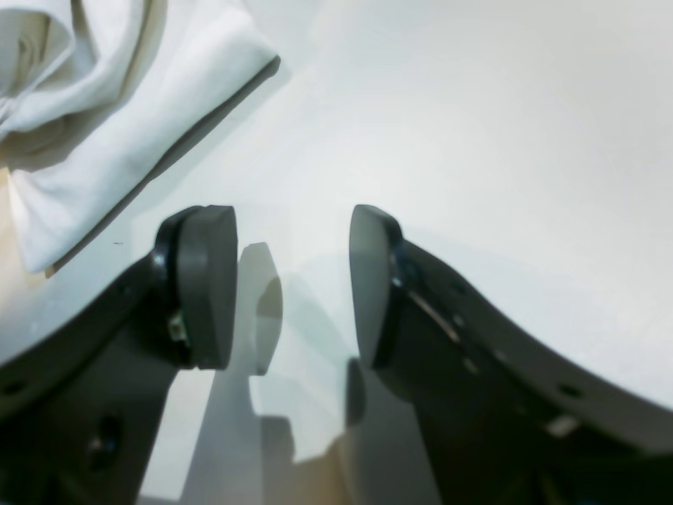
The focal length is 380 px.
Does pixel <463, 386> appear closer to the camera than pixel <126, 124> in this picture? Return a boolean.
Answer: True
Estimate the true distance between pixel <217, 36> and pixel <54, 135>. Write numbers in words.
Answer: Four inches
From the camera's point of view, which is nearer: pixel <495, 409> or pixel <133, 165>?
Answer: Pixel <495, 409>
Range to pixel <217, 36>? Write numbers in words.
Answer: Six inches
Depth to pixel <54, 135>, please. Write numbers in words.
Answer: Seven inches
